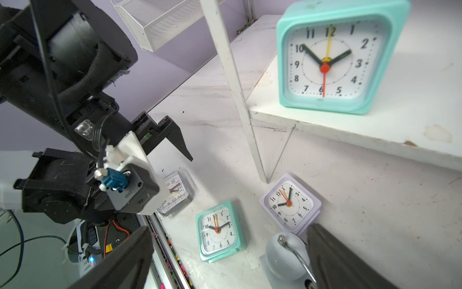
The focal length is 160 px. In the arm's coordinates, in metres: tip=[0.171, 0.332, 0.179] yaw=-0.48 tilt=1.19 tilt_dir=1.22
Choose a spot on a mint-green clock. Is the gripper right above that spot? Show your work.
Mint-green clock: at (219, 231)
Where the gripper would land: (266, 264)
Gap right in the picture ≈ -0.058 m
Gap up in the picture ≈ 0.035 m
Picture right, in the arm's axes = (cos(yaw), sin(yaw)) = (cos(-0.48), sin(-0.48)) = (0.887, -0.462)
Picture up, in the arm's axes = (-sin(yaw), cos(yaw)) = (0.462, 0.887)
Move = gap right × picture right + gap up × picture up = -0.058 × (0.887, -0.462) + 0.035 × (0.462, 0.887) = (-0.035, 0.058) m
New position = tip + move = (0.171, 0.332) + (-0.035, 0.058) = (0.136, 0.390) m
Length of the move = √((-0.035)² + 0.058²) = 0.068 m
Lined up (within 0.02 m)? 0.068 ≥ 0.02, so no
